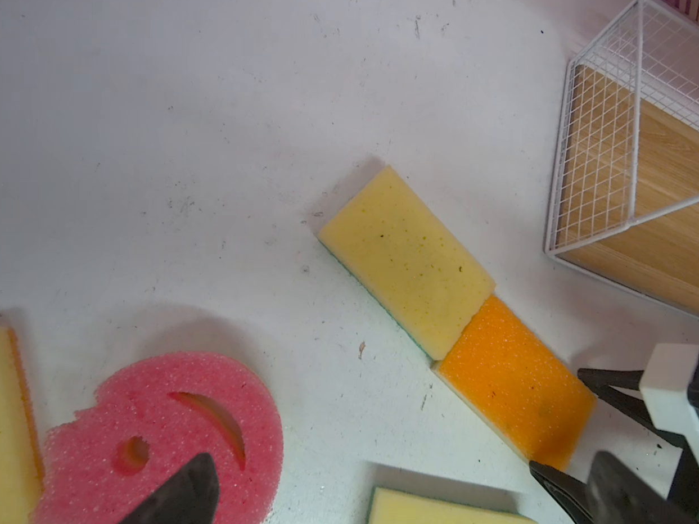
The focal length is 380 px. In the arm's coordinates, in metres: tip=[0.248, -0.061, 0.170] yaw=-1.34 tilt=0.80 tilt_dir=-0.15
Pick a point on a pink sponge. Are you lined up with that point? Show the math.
Pink sponge: pixel (151, 409)
Spot straight below the gripper: (311, 410)
Gap right in the image: about -0.082 m
Gap up in the image: about 0.006 m
Image right, in the arm's axes = (cos(yaw), sin(yaw)) = (cos(-1.34), sin(-1.34)) = (0.229, -0.973)
Image up, in the arm's axes = (-sin(yaw), cos(yaw)) = (0.973, 0.229)
Move = gap right * image right + gap up * image up = -0.082 * (0.229, -0.973) + 0.006 * (0.973, 0.229) = (-0.013, 0.081) m
Goal = tip + move = (0.248, -0.061) + (-0.013, 0.081) = (0.235, 0.020) m
Length of the move = sqrt((-0.013)^2 + 0.081^2) = 0.082 m
Lined up (within 0.02 m)? 0.082 >= 0.02, so no
